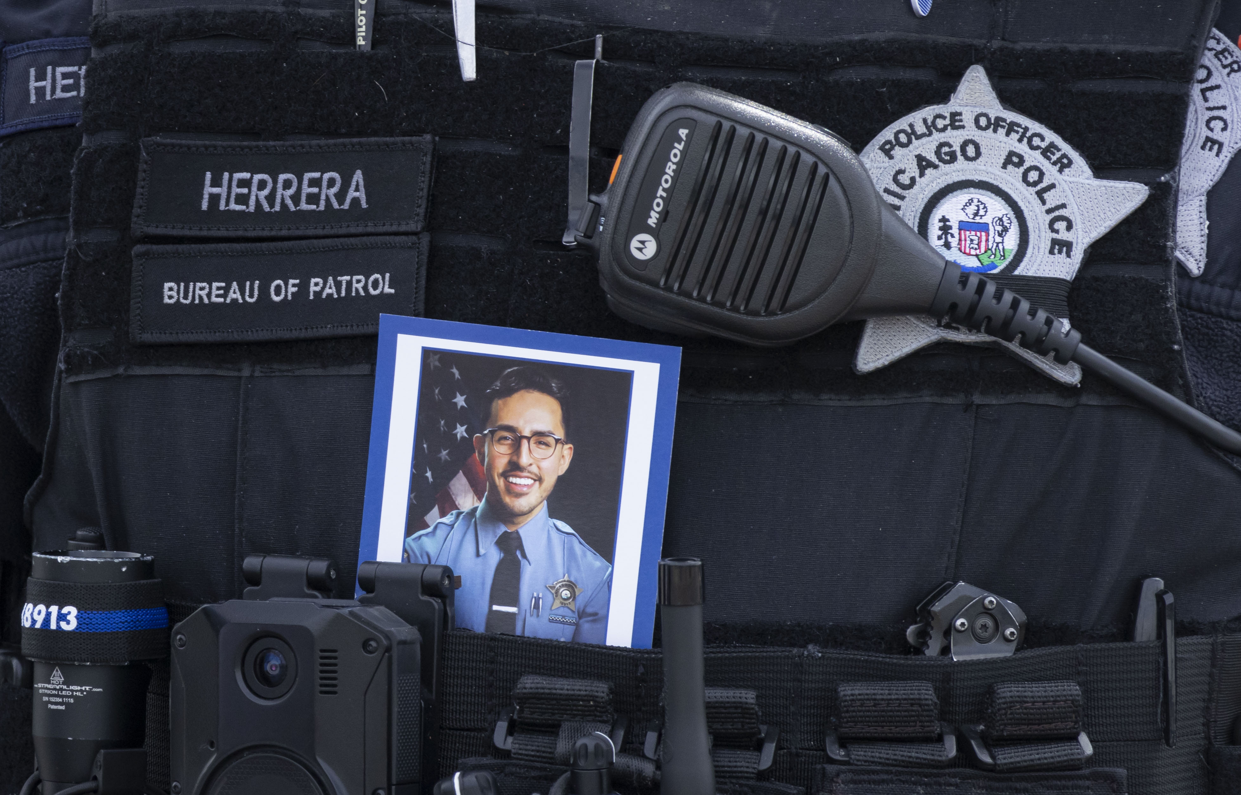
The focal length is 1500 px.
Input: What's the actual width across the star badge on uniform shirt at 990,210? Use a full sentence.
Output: A gripper closing on the star badge on uniform shirt at 990,210 needs an opening of about 78 millimetres.
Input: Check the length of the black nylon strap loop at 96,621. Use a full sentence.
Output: Physically, the black nylon strap loop at 96,621 is about 41 millimetres in length.
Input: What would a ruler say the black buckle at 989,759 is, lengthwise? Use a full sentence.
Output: Physically, the black buckle at 989,759 is about 35 millimetres in length.
